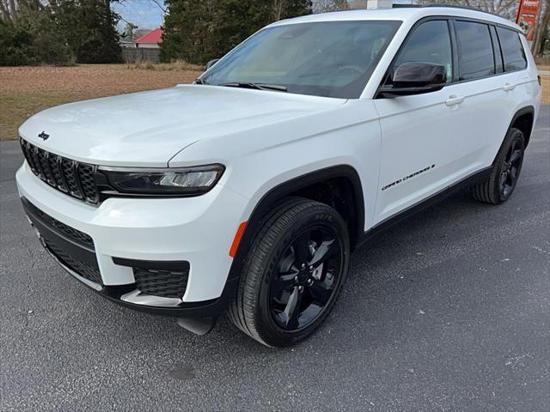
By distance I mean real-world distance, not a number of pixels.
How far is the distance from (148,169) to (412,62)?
6.25 feet

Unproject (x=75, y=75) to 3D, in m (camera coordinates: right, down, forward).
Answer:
(-9.01, -5.87, 21.19)

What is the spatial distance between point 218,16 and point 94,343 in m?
31.8

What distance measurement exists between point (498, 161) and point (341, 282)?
2655 millimetres

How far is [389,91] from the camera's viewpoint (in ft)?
9.57

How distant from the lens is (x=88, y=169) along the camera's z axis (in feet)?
6.99

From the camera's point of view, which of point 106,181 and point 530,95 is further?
point 530,95

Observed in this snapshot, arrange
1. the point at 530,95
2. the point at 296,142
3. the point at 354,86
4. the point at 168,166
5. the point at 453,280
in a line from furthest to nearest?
the point at 530,95, the point at 453,280, the point at 354,86, the point at 296,142, the point at 168,166

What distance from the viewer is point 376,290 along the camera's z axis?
10.9 feet

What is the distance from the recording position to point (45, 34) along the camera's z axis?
2872 cm

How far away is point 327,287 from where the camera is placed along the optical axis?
283cm

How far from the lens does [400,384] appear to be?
2.43 meters

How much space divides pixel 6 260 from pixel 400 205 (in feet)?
9.90

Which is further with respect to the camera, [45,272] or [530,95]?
[530,95]

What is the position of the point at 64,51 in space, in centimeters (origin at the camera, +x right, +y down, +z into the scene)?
(-1315, -965, 2939)

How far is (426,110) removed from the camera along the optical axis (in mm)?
3238

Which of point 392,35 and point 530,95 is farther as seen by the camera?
point 530,95

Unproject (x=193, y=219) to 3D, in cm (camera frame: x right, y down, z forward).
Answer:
(-35, 6, 200)

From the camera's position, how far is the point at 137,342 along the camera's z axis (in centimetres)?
273

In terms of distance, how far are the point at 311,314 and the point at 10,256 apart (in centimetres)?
250

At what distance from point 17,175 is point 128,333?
48.3 inches

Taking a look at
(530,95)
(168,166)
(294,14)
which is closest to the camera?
(168,166)

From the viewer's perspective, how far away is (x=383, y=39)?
312 cm
